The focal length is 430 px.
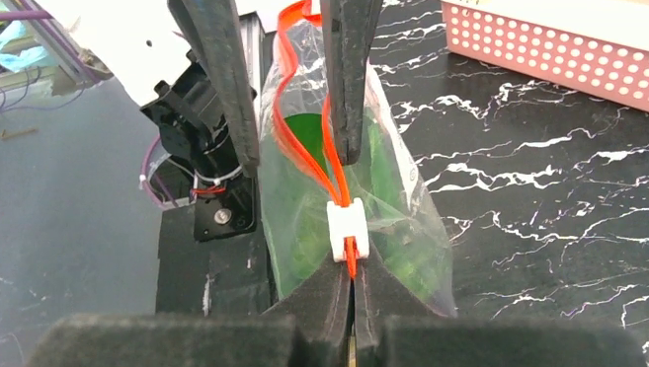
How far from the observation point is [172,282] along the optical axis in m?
0.459

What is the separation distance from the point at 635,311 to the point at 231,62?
0.386 m

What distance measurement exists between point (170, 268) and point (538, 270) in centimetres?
37.2

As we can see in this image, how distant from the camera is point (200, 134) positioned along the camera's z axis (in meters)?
0.429

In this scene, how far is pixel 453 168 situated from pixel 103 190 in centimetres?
43.7

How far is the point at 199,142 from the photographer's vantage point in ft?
1.440

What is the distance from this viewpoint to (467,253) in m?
0.401

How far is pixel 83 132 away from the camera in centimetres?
65.1

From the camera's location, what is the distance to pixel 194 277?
457mm

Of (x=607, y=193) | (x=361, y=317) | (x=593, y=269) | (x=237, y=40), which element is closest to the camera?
(x=361, y=317)

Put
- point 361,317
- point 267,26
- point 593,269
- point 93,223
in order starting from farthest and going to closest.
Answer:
point 267,26
point 93,223
point 593,269
point 361,317

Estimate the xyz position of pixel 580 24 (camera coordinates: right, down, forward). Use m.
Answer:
(0.340, -0.212, 0.542)

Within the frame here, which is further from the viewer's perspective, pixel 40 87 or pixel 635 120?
pixel 40 87

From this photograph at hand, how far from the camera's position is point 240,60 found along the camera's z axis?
0.376 ft

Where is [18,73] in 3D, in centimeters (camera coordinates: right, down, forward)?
(-53.9, -19.4, 79.7)

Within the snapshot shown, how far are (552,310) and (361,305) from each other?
1.105ft

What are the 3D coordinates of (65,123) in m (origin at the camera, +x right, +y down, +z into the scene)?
(-0.389, -0.090, 0.675)

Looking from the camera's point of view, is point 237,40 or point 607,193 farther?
point 607,193

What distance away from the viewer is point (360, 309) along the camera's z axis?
8.4 cm

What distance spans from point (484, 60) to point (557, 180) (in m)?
0.199

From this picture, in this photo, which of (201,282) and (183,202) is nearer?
(201,282)

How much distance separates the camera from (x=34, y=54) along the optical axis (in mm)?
705

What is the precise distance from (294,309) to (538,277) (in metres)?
0.354
